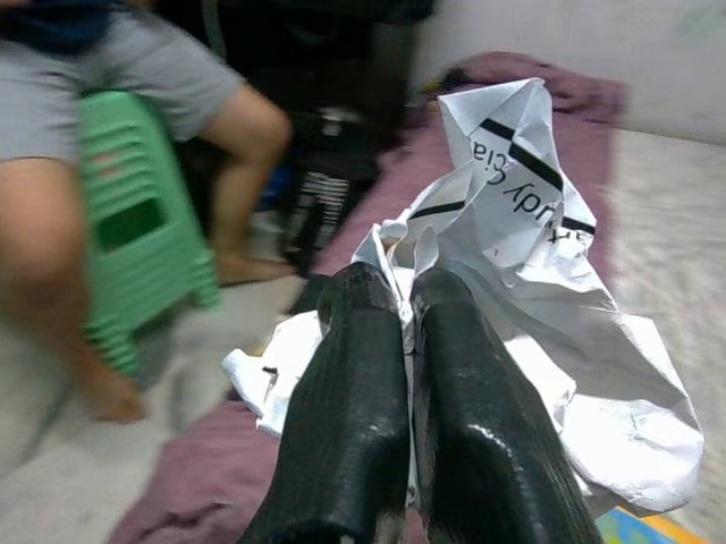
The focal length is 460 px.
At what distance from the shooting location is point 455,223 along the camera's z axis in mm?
108

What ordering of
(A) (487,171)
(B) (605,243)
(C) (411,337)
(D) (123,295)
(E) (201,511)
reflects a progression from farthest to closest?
(D) (123,295)
(B) (605,243)
(E) (201,511)
(A) (487,171)
(C) (411,337)

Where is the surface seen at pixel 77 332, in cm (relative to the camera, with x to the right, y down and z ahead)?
(-48.0, 10.6, 78.6)

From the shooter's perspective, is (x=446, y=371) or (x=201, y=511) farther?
(x=201, y=511)

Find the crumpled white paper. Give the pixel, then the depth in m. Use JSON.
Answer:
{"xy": [533, 283], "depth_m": 0.111}

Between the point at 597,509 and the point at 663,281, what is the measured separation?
755 mm

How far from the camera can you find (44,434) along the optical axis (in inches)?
35.38

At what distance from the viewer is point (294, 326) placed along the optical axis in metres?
0.106

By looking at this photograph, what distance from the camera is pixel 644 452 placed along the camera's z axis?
96 mm

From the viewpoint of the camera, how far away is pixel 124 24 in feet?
2.656

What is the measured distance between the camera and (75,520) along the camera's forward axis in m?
0.798

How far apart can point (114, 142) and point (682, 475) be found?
0.924 m

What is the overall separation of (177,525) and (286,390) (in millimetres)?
360

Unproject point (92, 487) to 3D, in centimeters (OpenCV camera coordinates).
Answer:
(-48.0, 39.1, 83.2)

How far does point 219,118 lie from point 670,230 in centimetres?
86.6

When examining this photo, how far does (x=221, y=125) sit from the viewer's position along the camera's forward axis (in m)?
0.892

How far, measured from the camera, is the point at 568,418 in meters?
0.102

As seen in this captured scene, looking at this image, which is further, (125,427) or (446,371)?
(125,427)
